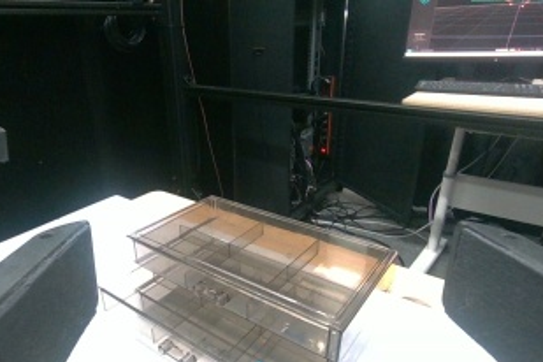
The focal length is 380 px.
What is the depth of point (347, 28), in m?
2.007
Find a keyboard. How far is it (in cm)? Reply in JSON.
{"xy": [450, 86], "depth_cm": 130.2}
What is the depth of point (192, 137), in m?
1.618
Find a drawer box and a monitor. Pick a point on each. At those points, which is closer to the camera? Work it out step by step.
Drawer box: at (248, 287), depth ≈ 30.7 cm
Monitor: at (489, 30), depth ≈ 131.4 cm
Depths: 30.7 < 131.4
Answer: drawer box
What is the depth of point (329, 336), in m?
0.270
